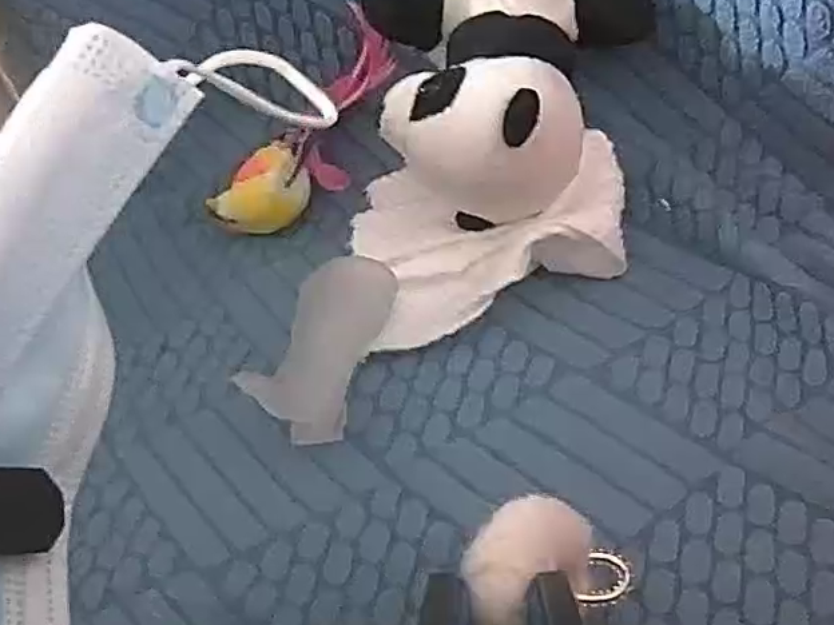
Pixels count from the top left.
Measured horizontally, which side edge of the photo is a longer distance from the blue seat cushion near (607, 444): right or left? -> left
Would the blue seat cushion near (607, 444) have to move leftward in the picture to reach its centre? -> yes
